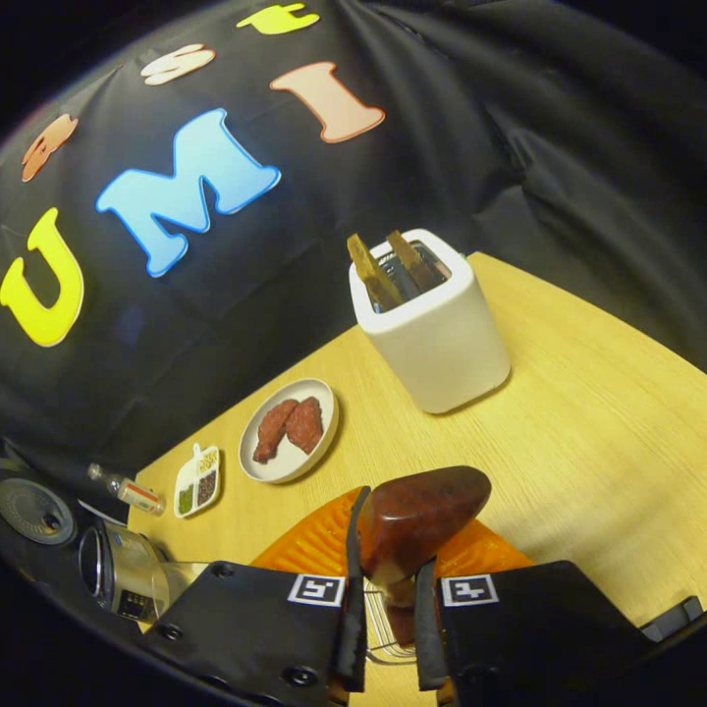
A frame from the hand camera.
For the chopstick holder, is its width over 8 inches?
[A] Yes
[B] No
[B] No

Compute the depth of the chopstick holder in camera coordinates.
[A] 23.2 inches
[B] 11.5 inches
[B] 11.5 inches

